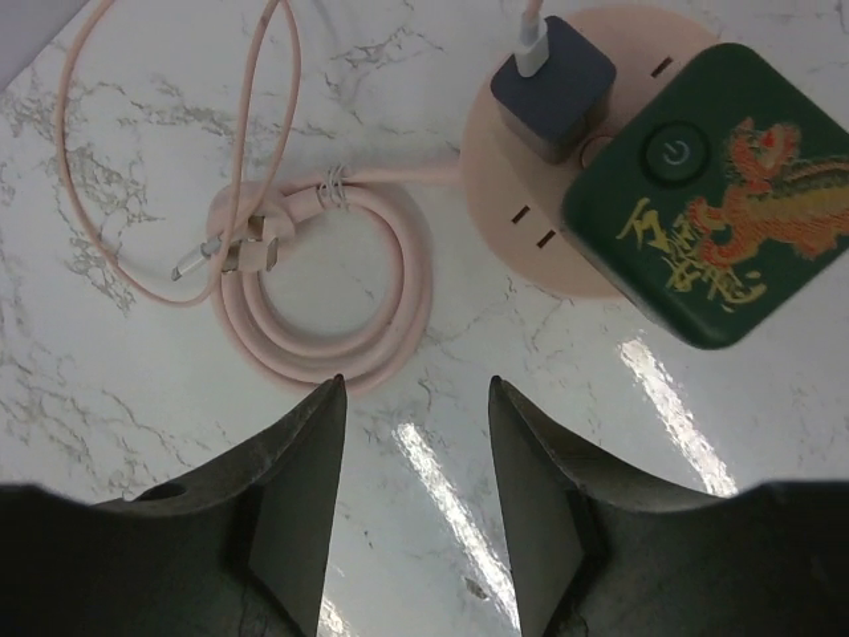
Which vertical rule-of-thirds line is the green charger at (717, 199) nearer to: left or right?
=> right
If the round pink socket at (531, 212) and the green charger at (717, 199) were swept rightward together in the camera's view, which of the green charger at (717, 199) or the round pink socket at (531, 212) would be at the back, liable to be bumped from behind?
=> the round pink socket
